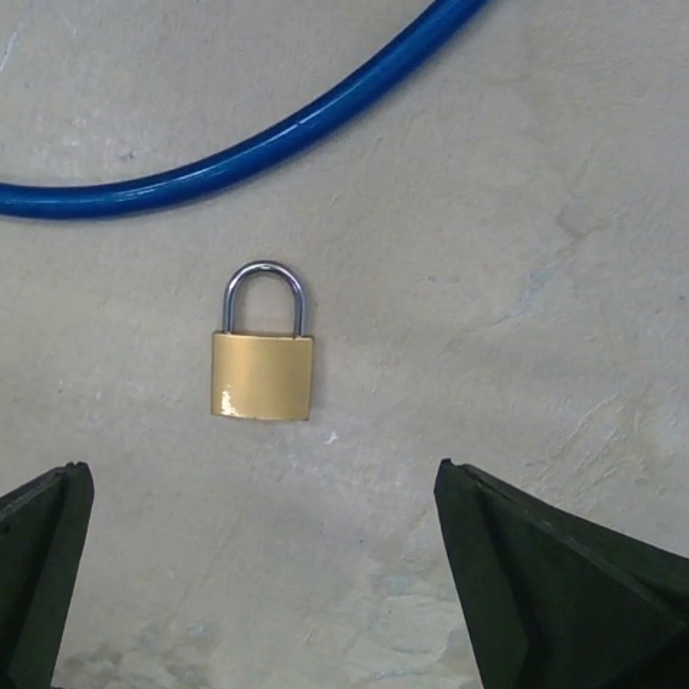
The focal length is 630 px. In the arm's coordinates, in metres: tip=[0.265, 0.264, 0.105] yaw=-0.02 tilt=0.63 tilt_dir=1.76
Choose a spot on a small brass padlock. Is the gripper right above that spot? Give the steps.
Small brass padlock: at (263, 362)
Going straight down, the gripper lands at: (298, 381)
Gap right in the image ≈ -0.012 m
Gap up in the image ≈ 0.007 m
Image right, in the arm's axes = (cos(yaw), sin(yaw)) = (cos(-0.02), sin(-0.02)) = (1.000, -0.020)
Image up, in the arm's axes = (-sin(yaw), cos(yaw)) = (0.020, 1.000)
Move = gap right × image right + gap up × image up = -0.012 × (1.000, -0.020) + 0.007 × (0.020, 1.000) = (-0.012, 0.007) m
New position = tip + move = (0.265, 0.264) + (-0.012, 0.007) = (0.253, 0.271) m
Length of the move = √((-0.012)² + 0.007²) = 0.014 m
Lined up (within 0.02 m)? 0.014 < 0.02, so yes
